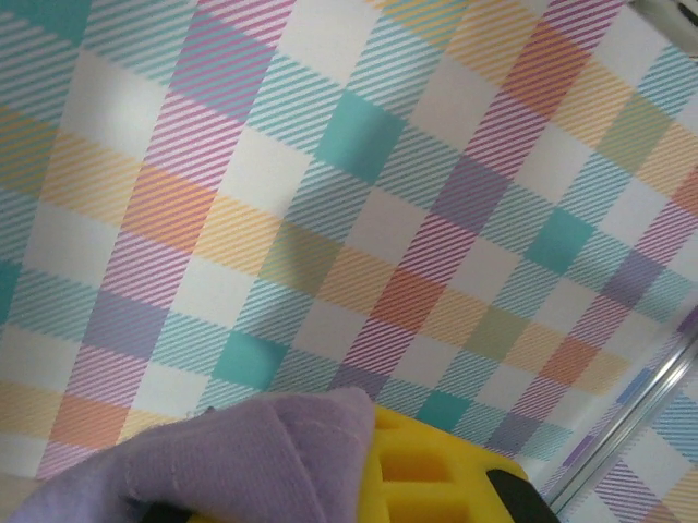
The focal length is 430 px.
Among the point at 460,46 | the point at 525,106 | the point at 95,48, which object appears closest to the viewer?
the point at 95,48

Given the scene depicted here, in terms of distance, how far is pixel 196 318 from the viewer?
1.891ft

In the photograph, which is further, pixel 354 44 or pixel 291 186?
pixel 291 186

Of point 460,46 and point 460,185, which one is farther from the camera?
point 460,185

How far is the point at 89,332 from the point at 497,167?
1.906 feet

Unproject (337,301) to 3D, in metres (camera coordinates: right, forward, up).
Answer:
(-0.007, 0.608, -0.054)

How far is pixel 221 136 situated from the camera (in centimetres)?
48.9

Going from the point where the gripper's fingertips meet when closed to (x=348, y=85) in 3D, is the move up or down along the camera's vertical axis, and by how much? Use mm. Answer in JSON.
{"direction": "up", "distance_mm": 240}

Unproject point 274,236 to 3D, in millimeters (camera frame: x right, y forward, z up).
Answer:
(-88, 551, 33)

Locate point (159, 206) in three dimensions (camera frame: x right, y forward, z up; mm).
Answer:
(-217, 507, 67)

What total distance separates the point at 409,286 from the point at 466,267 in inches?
3.49

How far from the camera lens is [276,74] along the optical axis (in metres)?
0.473

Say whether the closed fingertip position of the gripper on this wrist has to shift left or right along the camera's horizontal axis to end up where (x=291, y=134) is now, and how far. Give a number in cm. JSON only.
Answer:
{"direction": "left", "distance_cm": 6.1}

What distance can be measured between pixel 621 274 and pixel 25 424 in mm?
925

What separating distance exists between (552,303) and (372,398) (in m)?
0.329

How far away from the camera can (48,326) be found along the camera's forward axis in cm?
54.0

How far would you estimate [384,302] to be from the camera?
62.4 centimetres

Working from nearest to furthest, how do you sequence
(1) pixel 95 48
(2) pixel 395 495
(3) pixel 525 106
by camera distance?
(2) pixel 395 495 → (1) pixel 95 48 → (3) pixel 525 106

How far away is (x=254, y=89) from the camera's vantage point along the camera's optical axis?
47.5 centimetres

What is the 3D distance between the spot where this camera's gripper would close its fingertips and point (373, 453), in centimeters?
2.4

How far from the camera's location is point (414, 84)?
0.506 metres

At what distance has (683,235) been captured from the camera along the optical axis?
68.4 cm

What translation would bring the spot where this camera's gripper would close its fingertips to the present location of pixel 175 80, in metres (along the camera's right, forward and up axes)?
(-0.181, 0.363, 0.231)

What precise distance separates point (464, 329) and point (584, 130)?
33.1 centimetres

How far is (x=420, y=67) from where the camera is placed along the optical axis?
1.638 ft

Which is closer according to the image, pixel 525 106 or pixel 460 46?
pixel 460 46

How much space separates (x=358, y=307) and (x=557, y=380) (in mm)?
422
